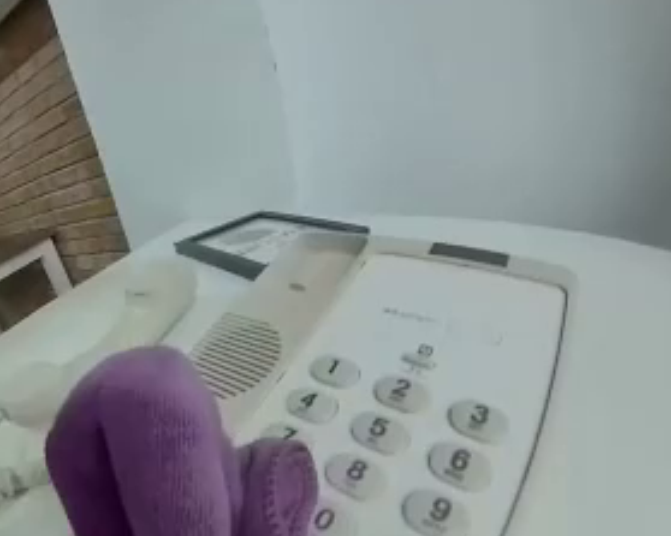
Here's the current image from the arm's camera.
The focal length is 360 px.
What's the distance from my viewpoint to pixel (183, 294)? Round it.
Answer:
about 12 inches
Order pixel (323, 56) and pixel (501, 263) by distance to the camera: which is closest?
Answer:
pixel (501, 263)
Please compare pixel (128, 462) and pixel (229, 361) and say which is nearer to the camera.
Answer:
pixel (128, 462)
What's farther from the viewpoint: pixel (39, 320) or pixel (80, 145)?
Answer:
pixel (80, 145)
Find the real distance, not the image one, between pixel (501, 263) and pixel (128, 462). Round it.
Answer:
about 7 inches
